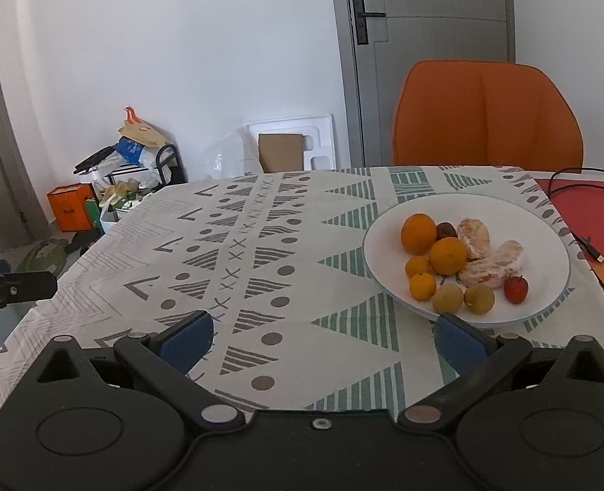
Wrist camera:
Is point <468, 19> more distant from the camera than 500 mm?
Yes.
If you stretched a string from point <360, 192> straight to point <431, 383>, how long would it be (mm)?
Just about 319 mm.
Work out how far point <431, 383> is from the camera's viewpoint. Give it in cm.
About 23.5 cm from the camera.
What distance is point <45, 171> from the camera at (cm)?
Estimated at 214.9 cm.
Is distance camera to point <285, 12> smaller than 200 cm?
Yes.
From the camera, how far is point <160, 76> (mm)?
Estimated at 1699 mm.
